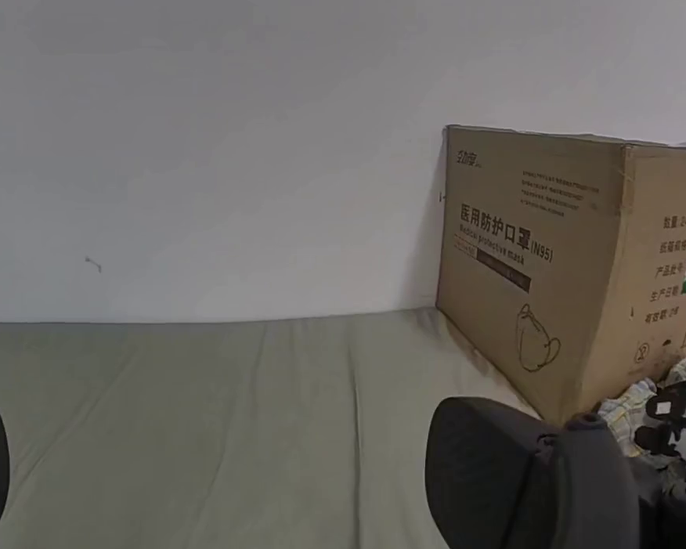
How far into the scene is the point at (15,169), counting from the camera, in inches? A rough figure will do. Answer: 34 inches.
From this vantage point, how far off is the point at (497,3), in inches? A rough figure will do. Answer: 41 inches.
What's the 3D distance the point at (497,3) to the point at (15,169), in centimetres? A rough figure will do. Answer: 136 centimetres.
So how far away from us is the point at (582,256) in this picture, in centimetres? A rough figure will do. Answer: 71 centimetres.
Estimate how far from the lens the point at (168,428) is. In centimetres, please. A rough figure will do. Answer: 70 centimetres.
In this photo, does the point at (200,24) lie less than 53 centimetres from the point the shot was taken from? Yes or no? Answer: No.
